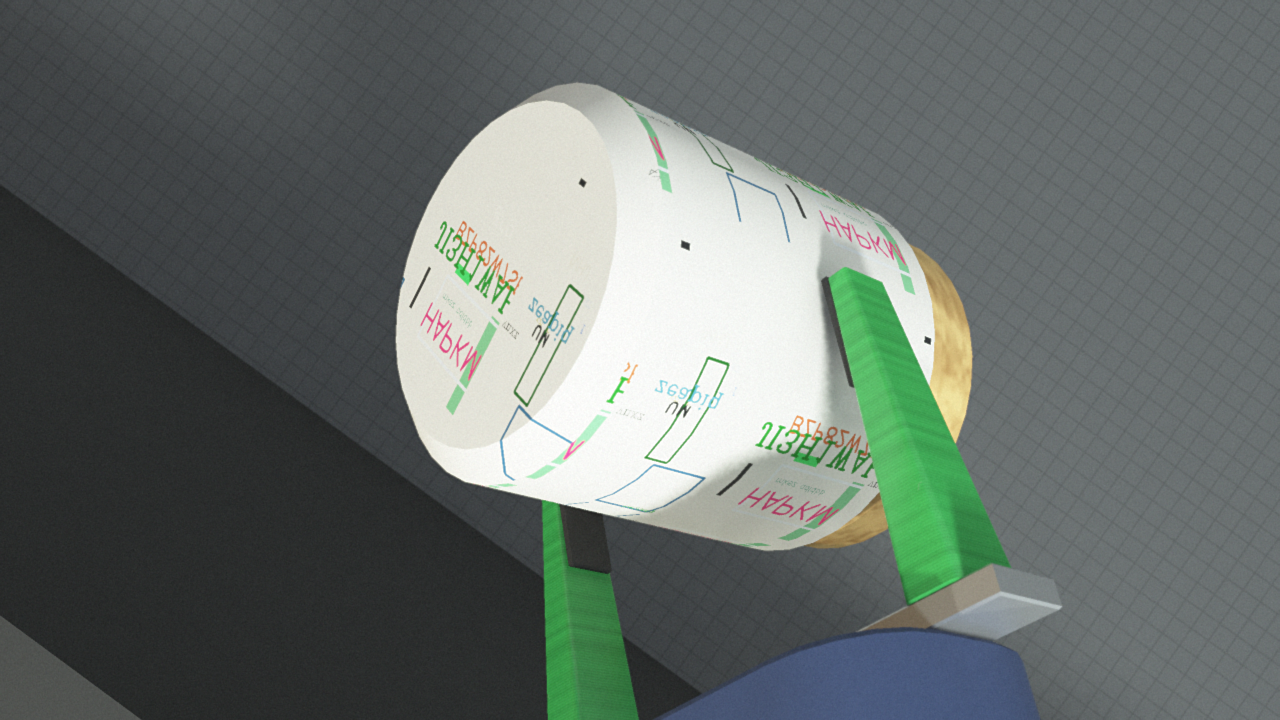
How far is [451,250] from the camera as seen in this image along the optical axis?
0.329 m

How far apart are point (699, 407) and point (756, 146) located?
3.264 ft

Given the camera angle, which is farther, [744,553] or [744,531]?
[744,553]

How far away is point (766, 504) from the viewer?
328 millimetres

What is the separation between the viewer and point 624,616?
4.090 feet

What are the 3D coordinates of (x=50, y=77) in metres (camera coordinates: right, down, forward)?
(-0.483, -0.231, 1.276)

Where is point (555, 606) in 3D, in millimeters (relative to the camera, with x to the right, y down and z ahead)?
(-19, 55, 347)

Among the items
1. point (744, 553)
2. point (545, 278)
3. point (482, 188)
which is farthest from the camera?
point (744, 553)

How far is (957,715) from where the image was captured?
258 millimetres

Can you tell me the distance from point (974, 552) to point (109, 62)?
1153 mm

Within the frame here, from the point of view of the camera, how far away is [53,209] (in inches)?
49.95

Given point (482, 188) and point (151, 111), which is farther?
point (151, 111)

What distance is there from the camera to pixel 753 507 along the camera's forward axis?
328 mm

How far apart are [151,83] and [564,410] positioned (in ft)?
3.560

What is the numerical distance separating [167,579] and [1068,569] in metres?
0.908

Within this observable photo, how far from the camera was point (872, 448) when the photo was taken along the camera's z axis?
288 mm

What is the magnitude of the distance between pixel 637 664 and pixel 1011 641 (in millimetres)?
320

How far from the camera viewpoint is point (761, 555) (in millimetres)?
1250

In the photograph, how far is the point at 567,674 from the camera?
13.26 inches

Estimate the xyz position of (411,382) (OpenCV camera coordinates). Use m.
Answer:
(-0.048, 0.005, 0.328)

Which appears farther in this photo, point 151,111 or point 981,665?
point 151,111

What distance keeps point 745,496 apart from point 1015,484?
97.5 cm

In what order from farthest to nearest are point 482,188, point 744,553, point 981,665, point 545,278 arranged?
point 744,553
point 482,188
point 545,278
point 981,665
